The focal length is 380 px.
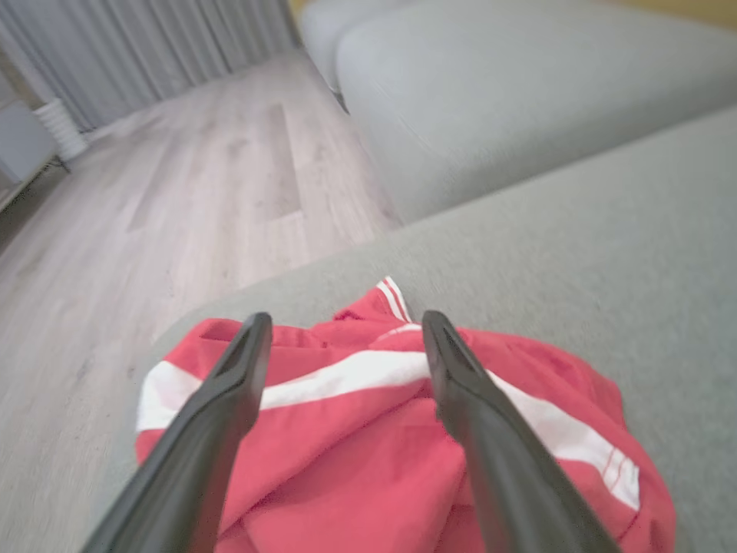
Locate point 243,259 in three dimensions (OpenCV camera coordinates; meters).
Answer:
(-0.369, -0.048, 1.095)

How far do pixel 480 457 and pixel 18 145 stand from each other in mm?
2714

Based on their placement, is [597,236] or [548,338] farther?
[597,236]

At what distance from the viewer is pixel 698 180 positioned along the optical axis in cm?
33.2

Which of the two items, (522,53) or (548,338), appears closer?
(548,338)

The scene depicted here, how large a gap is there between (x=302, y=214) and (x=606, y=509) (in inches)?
44.23

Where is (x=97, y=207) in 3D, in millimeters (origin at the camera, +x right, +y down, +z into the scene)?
(-1286, -329, 1698)

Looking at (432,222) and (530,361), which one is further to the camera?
(432,222)

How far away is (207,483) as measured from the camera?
0.06 metres

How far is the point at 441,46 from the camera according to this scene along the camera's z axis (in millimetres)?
837

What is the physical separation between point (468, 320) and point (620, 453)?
0.433 ft

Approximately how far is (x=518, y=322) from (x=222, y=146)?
190.4 centimetres

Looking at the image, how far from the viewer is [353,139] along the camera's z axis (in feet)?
4.90

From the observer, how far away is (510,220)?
0.36 meters

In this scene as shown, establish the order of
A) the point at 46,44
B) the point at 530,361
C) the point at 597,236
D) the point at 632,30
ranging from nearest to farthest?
the point at 530,361
the point at 597,236
the point at 632,30
the point at 46,44

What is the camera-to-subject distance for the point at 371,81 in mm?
902

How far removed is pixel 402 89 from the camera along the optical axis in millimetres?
764

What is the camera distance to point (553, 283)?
0.945 feet

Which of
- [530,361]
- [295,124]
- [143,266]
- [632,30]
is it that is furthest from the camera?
[295,124]

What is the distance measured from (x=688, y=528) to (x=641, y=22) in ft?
2.80

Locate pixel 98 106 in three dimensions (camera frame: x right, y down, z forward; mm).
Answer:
(-2195, -1392, 2926)

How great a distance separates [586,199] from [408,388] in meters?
0.29

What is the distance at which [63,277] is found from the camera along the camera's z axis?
4.295 feet
